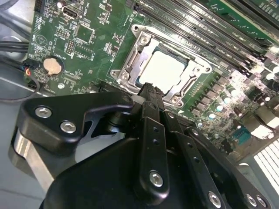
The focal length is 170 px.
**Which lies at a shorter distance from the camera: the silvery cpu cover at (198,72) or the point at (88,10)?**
The point at (88,10)

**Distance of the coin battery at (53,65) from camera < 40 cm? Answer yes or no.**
Yes

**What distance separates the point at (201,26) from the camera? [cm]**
Approximately 17.3 cm

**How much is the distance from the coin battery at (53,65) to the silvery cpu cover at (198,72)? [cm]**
Approximately 16.5 cm

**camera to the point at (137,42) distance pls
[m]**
Approximately 0.180 m

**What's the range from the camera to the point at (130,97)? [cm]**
Approximately 11.6 cm

